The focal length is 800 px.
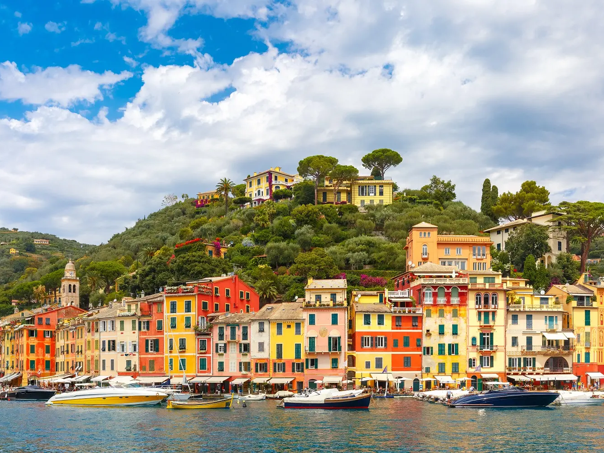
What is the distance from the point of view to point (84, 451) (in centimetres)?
5102

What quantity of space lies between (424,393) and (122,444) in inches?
1416

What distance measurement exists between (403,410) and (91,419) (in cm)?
2658

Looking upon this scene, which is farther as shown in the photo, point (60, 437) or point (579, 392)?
point (579, 392)

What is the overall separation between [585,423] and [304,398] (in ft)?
79.3

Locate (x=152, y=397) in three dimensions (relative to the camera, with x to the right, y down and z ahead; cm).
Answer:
(-1469, 1682, 7897)

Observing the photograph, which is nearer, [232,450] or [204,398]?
[232,450]

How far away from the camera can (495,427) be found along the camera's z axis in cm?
6010

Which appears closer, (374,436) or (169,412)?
(374,436)

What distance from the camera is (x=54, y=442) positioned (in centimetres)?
5440

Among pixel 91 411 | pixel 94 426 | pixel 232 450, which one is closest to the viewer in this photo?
pixel 232 450

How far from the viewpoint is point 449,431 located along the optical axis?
5704 centimetres

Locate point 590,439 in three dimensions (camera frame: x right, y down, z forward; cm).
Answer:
(1951, 1438, 5372)

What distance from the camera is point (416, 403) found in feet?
252

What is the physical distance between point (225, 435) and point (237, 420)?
316 inches

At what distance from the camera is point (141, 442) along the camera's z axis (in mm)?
53848

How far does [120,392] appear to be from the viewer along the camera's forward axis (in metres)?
78.6

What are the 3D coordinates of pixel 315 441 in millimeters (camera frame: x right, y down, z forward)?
(873, 14299, 52991)

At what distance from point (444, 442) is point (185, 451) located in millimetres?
16927

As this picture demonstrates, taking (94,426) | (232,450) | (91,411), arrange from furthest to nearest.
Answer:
(91,411) → (94,426) → (232,450)

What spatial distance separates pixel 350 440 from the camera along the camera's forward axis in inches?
2100

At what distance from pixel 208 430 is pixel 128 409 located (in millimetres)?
20011

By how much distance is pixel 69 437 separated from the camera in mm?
56648
